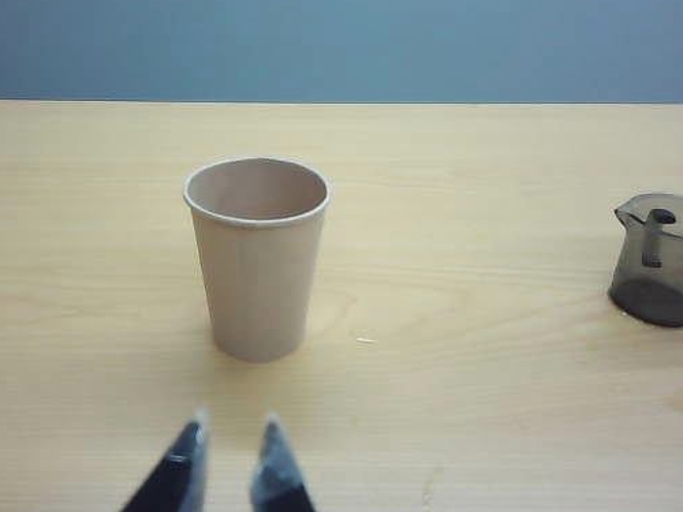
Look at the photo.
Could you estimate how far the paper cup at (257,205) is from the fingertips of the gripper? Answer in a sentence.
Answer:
The Euclidean distance from the gripper fingertips to the paper cup at (257,205) is 256 millimeters.
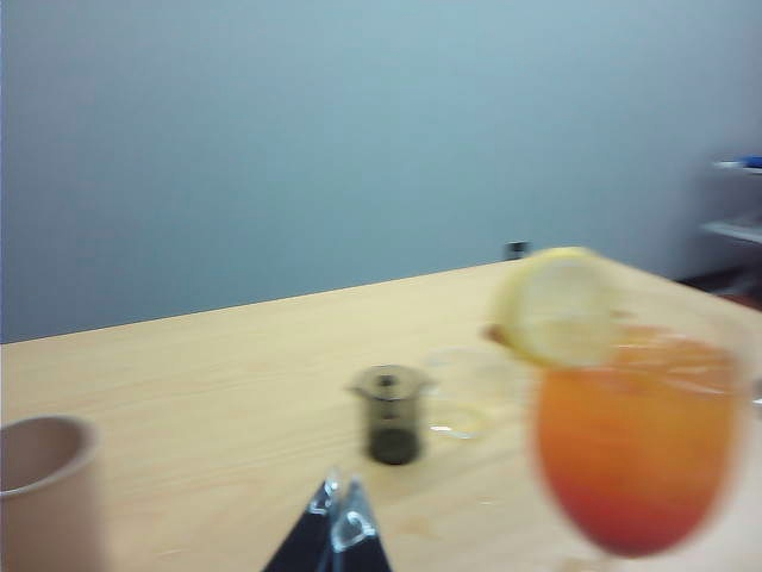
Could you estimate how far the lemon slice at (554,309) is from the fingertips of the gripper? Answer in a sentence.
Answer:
The Euclidean distance from the gripper fingertips to the lemon slice at (554,309) is 134 millimeters.
